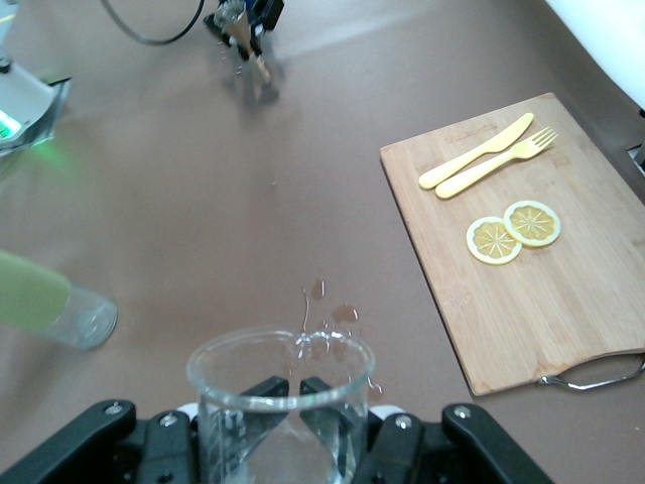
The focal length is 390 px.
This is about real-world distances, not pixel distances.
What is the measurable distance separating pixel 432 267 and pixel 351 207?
0.471 feet

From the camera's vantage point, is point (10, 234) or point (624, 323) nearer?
point (624, 323)

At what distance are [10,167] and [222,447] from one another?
2.975ft

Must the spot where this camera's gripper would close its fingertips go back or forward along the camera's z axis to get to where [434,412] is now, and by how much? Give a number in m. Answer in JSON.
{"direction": "forward", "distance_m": 0.220}

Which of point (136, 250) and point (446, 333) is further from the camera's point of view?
point (136, 250)

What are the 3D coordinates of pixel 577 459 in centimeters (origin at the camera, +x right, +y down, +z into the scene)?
(22.2, 18.9, 34.0)

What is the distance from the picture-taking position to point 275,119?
0.640 meters

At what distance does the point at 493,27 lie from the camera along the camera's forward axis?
24.40 inches

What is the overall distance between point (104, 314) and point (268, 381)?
460 millimetres

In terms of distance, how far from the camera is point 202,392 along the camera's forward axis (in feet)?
0.338

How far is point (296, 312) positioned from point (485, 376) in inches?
8.53

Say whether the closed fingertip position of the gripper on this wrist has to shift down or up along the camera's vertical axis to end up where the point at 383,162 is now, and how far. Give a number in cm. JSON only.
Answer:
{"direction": "up", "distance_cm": 16.9}

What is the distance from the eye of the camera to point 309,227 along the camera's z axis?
52.4cm

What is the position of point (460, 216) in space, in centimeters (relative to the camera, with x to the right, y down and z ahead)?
(15.8, -3.2, 45.7)

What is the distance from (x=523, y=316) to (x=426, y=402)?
0.427ft

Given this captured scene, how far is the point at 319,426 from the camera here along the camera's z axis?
10.5 cm

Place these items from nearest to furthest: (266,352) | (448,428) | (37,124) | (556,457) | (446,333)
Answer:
(448,428)
(266,352)
(556,457)
(446,333)
(37,124)

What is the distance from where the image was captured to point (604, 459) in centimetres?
33.5

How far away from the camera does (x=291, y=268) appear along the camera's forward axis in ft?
1.641

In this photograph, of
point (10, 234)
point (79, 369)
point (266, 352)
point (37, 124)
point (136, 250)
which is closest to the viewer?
point (266, 352)

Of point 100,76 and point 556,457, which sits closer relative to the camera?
point 556,457

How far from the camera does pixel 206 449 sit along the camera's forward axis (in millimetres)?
101

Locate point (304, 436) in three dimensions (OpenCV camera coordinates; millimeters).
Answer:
(-5, 49, 100)

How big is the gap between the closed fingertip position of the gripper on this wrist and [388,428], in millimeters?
63

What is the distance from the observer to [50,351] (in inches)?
20.82

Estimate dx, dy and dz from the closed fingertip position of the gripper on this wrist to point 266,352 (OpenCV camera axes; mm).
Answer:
(-18, -7, 25)
